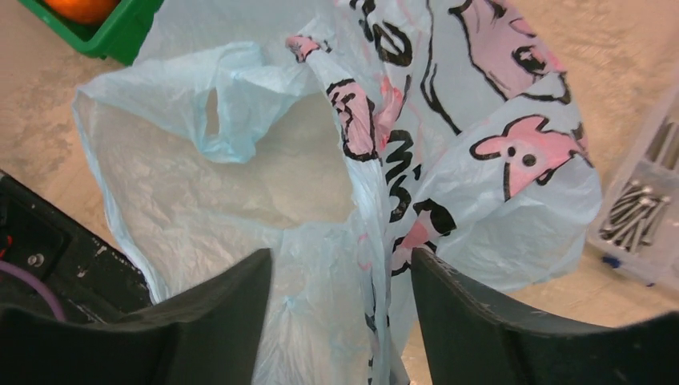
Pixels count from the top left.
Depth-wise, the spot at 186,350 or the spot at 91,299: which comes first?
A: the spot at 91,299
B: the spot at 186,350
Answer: B
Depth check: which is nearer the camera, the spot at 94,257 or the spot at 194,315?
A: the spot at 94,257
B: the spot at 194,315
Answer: B
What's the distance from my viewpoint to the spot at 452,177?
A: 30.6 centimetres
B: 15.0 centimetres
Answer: B
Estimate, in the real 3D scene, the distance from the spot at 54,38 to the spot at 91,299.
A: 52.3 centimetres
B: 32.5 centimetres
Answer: B
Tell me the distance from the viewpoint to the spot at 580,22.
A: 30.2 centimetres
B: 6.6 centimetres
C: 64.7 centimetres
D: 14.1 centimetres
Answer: A
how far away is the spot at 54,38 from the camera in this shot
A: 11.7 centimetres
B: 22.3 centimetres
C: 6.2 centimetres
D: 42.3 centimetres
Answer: D
